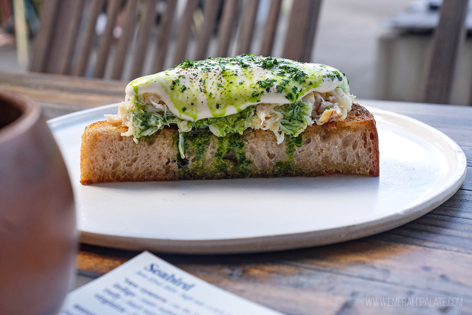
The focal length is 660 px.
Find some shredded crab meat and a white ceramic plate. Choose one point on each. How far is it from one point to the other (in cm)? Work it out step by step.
Shredded crab meat: pixel (261, 117), depth ≈ 33.7 cm
White ceramic plate: pixel (266, 200), depth ≈ 30.8 cm
Gap across the image ≈ 4.0 cm
Depth gap = 33.7 − 30.8 = 2.9 cm
Total distance = √(gap across the image² + depth gap²) = √(4.0² + 2.9²) = 4.9 cm
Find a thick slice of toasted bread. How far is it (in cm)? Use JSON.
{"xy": [231, 153], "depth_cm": 35.2}
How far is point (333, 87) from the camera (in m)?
0.35
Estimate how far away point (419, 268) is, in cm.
25.2
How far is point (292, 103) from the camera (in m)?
0.34
